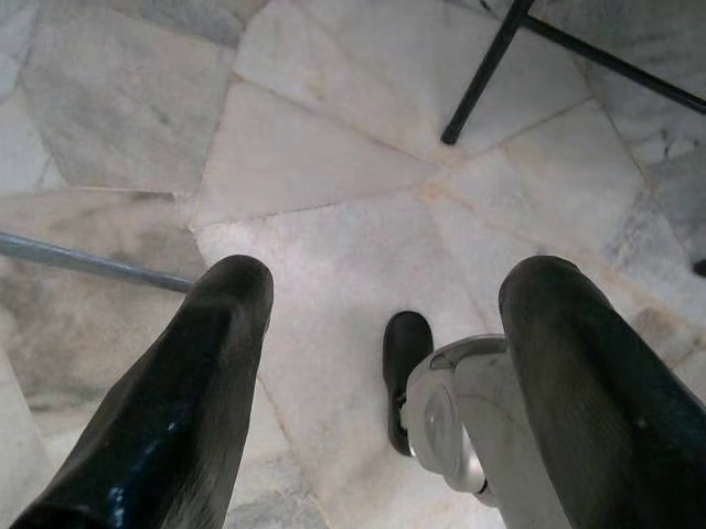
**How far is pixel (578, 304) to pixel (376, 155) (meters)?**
Close to 0.576 m.

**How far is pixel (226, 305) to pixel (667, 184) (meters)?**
Close to 0.740 m.

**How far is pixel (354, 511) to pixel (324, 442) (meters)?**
Close to 0.098 m.

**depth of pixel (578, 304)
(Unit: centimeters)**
I'd say 7.8 cm.

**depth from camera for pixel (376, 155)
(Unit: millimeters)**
Roughly 630 mm from the viewpoint.

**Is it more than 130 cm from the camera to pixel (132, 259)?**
no

